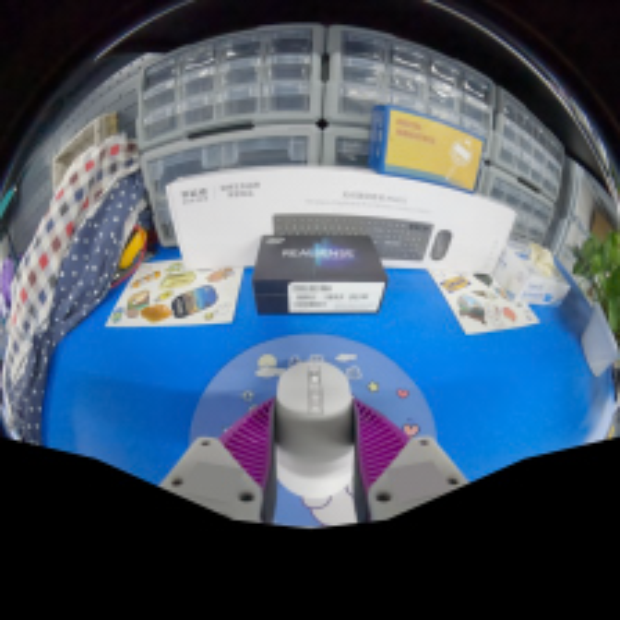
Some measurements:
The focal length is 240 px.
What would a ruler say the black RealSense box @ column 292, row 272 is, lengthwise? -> 140 mm
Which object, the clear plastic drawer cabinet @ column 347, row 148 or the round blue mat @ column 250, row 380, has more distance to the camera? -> the clear plastic drawer cabinet
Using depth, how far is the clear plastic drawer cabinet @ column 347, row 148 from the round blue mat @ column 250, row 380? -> 311 mm
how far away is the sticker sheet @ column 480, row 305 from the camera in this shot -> 296 mm
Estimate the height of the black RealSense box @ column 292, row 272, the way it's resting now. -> 55 mm
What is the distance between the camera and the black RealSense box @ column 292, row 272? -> 249 mm
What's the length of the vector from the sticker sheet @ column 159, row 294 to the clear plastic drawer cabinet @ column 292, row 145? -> 279 mm
